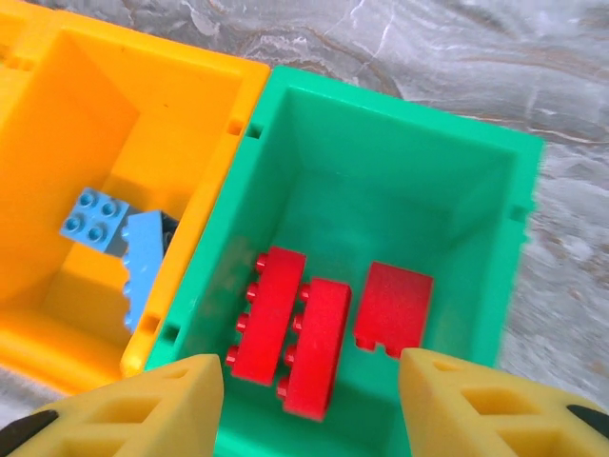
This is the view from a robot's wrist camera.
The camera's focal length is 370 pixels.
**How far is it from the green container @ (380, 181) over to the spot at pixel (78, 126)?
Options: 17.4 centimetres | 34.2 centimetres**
17.4 centimetres

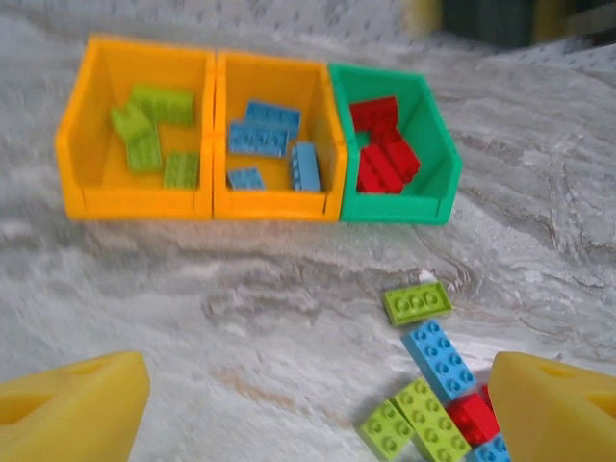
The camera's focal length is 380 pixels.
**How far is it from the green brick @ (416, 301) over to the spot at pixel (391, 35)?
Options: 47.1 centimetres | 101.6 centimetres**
47.1 centimetres

